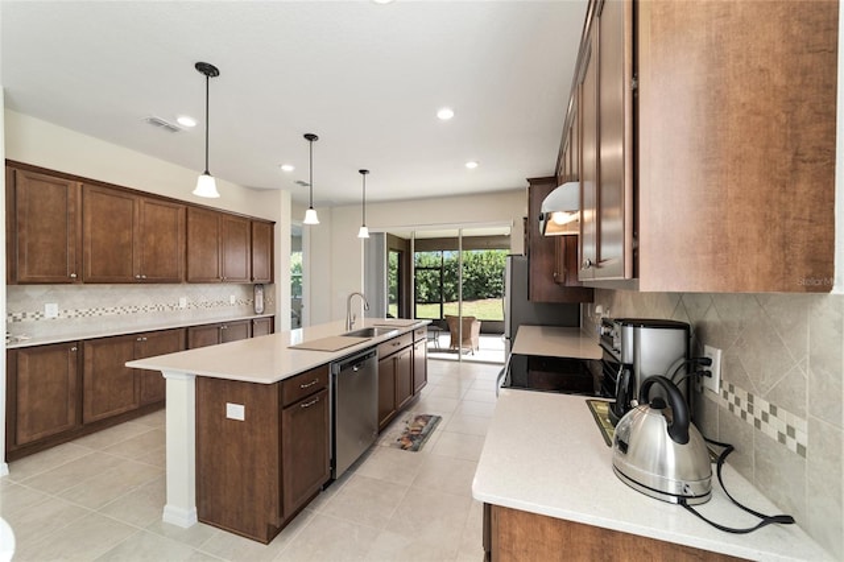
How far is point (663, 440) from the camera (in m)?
0.834
